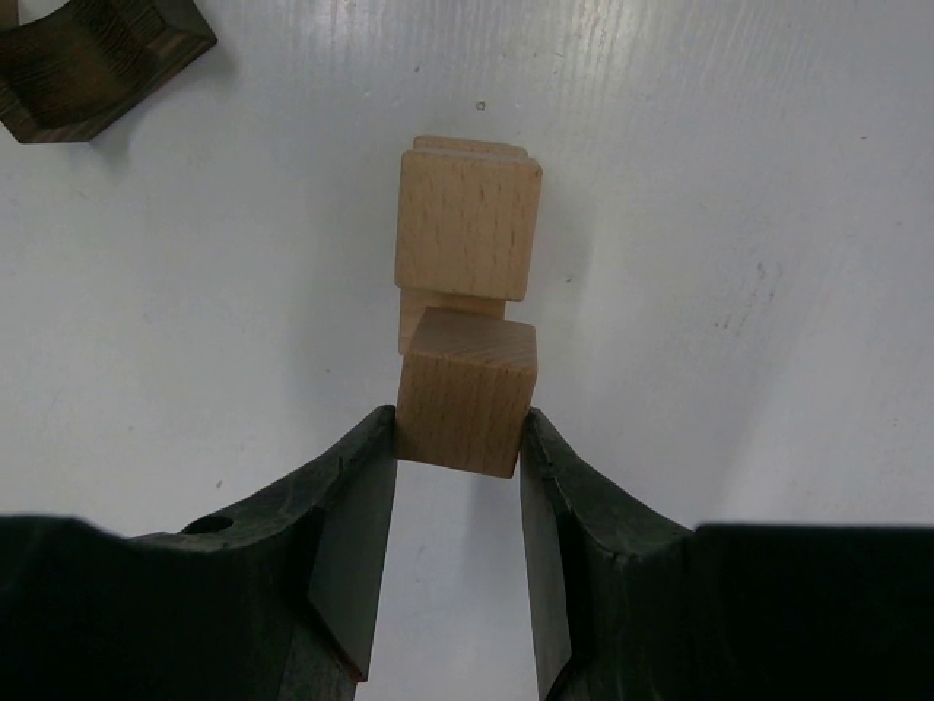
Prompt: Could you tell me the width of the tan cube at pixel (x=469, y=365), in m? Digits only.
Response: 0.030

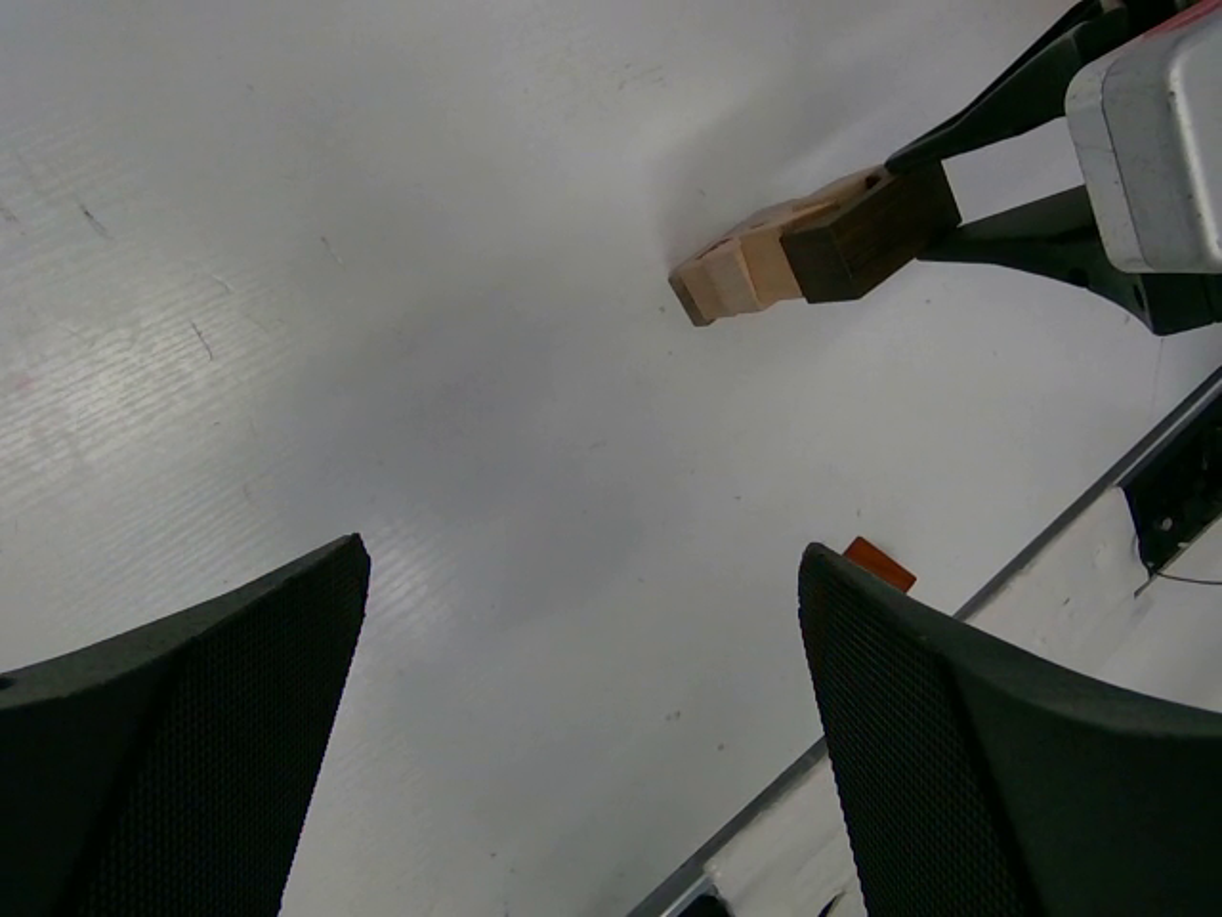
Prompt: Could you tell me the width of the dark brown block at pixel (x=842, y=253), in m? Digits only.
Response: 0.031

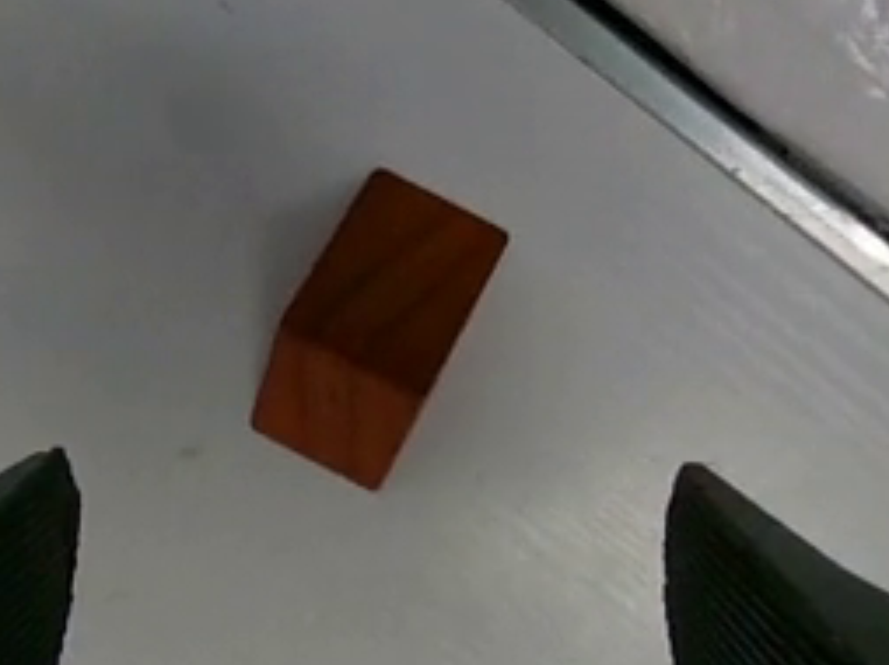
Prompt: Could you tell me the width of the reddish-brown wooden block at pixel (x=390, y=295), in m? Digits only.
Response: 0.029

